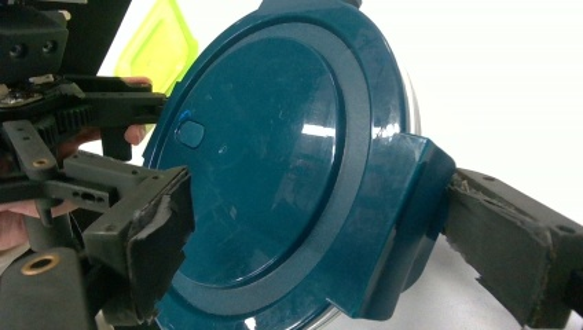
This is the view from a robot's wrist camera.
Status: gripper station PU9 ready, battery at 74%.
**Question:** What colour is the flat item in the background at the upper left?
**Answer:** Bright yellow-green

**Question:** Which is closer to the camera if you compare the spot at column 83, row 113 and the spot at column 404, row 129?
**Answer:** The spot at column 404, row 129 is nearer.

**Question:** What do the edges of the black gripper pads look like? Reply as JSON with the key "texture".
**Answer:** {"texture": "rough and ragged"}

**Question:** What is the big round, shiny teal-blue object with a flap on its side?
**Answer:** It is a clip-on lid for a food container.

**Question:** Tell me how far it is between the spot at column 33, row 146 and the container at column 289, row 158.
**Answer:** Roughly 11.0 cm.

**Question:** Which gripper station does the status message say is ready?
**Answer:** PU9

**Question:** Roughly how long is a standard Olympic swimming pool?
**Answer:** A standard Olympic swimming pool is 50 metres long.

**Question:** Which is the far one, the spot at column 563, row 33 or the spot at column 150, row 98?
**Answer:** Farther: the spot at column 150, row 98

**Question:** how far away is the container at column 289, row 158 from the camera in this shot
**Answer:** About 10.1 cm.

